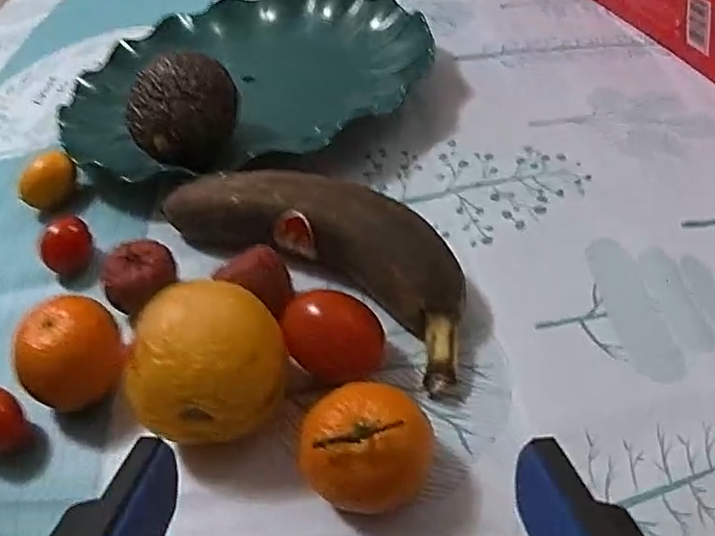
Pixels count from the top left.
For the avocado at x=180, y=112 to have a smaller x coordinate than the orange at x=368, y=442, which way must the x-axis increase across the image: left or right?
Right.
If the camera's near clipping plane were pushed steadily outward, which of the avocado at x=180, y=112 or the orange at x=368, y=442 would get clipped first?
The orange.
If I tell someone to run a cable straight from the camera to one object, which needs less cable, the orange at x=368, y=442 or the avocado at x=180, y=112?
The orange.
